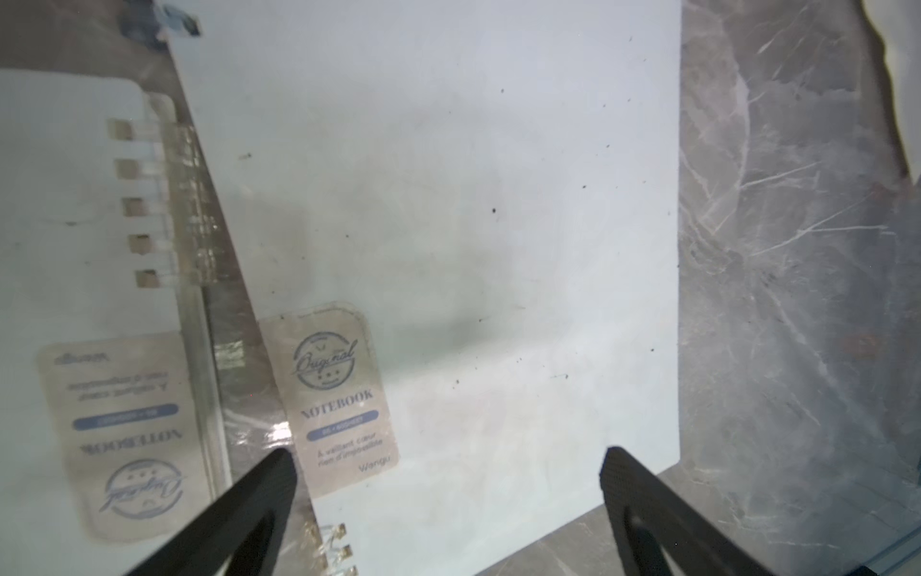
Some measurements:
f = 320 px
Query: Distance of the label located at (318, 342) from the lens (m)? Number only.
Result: 0.119
